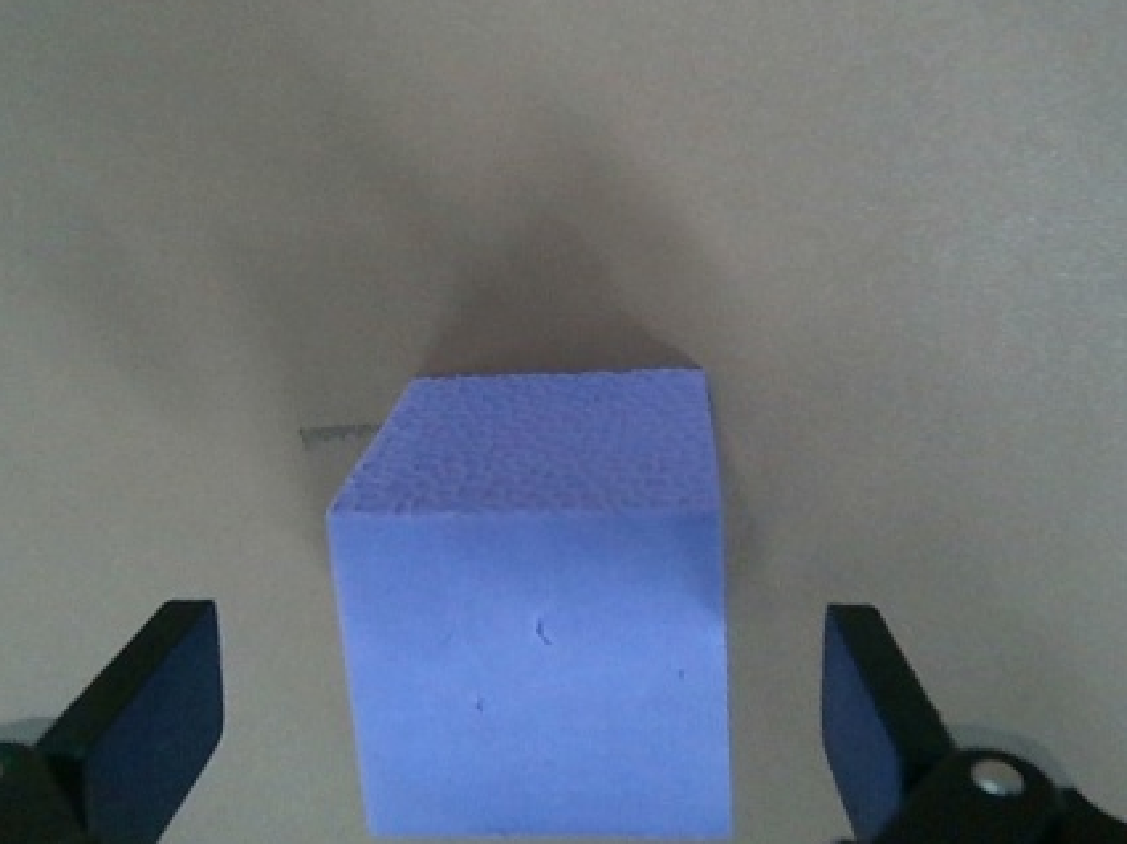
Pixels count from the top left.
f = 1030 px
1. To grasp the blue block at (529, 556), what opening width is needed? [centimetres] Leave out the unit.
5.5
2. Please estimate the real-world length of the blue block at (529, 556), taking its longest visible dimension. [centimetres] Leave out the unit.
7.9
